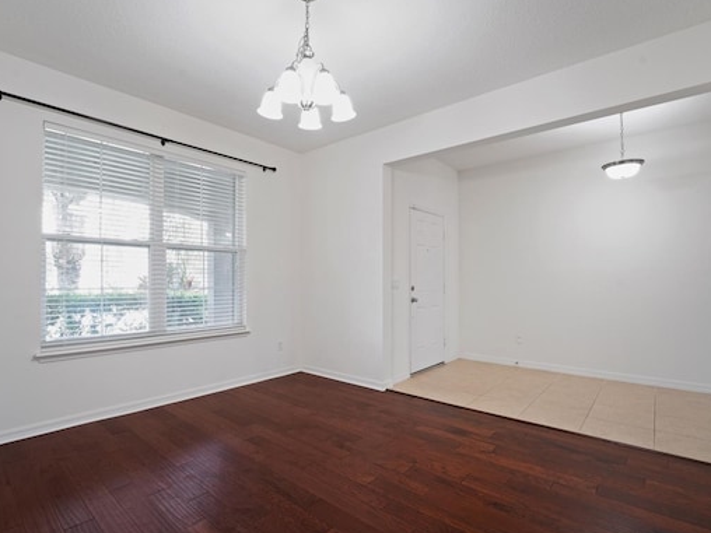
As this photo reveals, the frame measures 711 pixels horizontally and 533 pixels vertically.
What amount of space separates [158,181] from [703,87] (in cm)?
429

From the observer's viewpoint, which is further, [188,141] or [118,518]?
[188,141]

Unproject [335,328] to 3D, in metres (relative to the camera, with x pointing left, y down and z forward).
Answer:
(0.26, 0.76, 4.38)

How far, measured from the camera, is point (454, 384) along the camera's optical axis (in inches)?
165

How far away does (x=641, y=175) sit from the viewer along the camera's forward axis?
4.35 metres

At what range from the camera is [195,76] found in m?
2.92

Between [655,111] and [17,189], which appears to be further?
[655,111]

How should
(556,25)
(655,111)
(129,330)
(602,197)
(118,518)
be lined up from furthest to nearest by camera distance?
(602,197) → (655,111) → (129,330) → (556,25) → (118,518)

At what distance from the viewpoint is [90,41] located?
8.14ft

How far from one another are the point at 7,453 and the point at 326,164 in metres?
3.95

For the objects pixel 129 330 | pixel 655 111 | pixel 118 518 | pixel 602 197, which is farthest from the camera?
pixel 602 197

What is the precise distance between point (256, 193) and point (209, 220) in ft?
2.27

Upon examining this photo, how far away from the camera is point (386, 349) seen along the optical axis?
158 inches

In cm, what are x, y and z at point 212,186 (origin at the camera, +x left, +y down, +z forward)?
(157, -86, 387)

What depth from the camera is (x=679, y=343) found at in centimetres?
408

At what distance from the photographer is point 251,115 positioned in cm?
365

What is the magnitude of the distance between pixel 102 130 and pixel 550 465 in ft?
14.1

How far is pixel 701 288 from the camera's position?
4012mm

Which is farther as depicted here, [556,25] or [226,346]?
[226,346]

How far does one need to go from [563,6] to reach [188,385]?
423cm

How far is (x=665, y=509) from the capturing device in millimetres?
1923

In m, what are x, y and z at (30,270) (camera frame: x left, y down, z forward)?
(2.48, 0.03, 2.63)

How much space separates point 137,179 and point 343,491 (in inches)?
123
